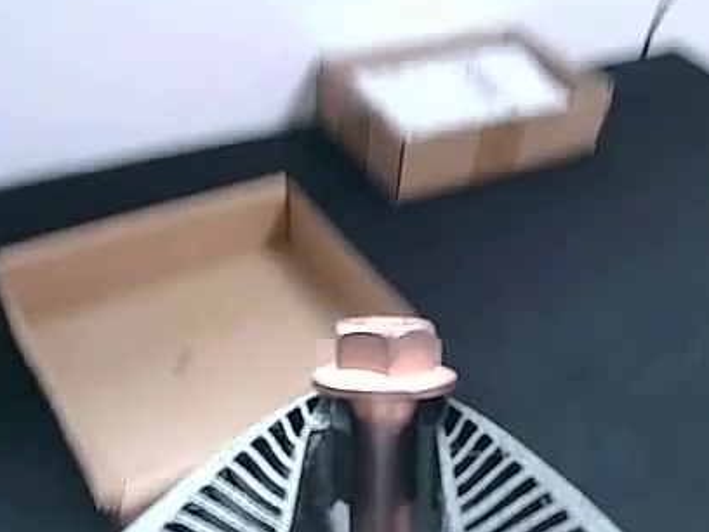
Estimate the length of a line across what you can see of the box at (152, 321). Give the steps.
Real span ≈ 19.2 cm
Endpoints: (48, 397), (312, 206)
Span in pixels = sqrt((312 - 48)^2 + (397 - 206)^2) = 326 px
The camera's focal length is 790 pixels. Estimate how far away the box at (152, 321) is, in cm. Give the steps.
Distance from the camera = focal length * real span / span in pixels = 790 * 19.2 / 326 = 46.5 cm
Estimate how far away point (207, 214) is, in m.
0.483
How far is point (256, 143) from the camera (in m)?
0.635
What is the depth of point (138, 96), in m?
0.584
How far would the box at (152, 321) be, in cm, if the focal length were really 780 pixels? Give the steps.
Distance from the camera = focal length * real span / span in pixels = 780 * 19.2 / 326 = 45.9 cm
